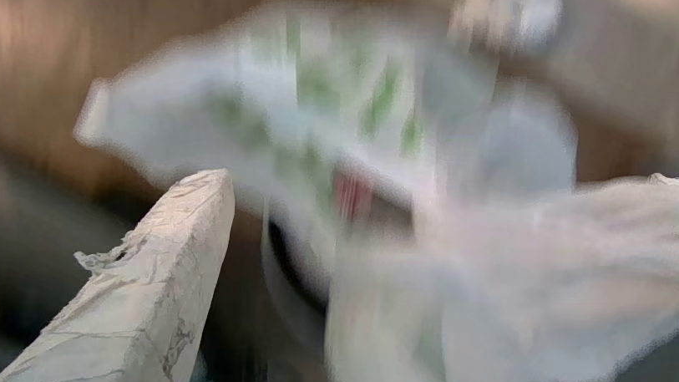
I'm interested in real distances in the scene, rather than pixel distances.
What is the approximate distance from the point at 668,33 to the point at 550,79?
175 millimetres

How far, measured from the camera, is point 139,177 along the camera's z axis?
726 millimetres

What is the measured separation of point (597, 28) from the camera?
0.706m

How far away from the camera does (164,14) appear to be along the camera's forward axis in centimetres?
75.1

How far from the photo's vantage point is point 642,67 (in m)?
0.699

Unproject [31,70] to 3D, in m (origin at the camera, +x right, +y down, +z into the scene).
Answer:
(-0.400, -0.156, 0.759)

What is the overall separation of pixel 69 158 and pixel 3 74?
139 millimetres

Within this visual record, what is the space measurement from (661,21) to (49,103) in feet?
2.700

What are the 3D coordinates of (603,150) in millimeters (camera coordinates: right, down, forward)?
(353, -54, 695)

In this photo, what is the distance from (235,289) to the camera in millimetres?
724

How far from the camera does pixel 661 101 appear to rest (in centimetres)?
69.4

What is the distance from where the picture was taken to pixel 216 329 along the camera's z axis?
28.48 inches

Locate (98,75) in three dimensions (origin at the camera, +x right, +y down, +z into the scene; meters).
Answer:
(-0.312, -0.149, 0.751)

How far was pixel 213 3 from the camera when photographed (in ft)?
2.451

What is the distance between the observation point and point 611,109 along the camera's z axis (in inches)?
27.47
